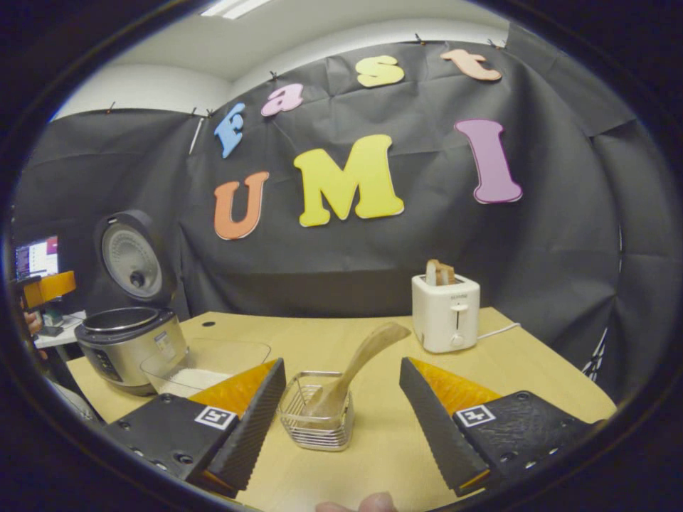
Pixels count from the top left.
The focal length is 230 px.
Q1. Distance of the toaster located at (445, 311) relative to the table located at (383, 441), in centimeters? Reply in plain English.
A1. Straight-line distance, the table located at (383, 441) to the toaster located at (445, 311): 29.9 centimeters.

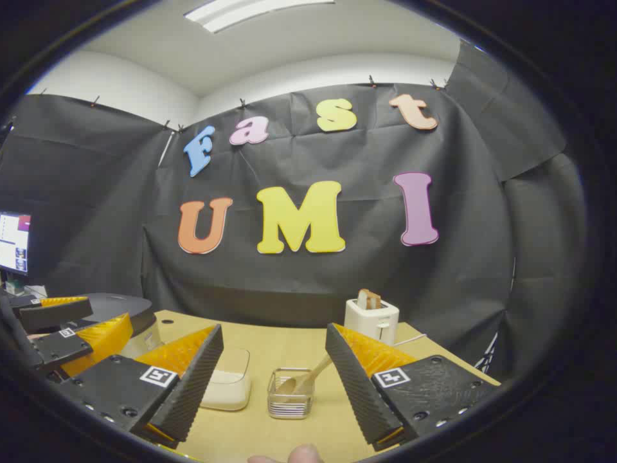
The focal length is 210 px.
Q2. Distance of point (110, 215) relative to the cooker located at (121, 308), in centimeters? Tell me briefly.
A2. Straight-line distance, the cooker located at (121, 308) to point (110, 215): 94.6 centimeters.

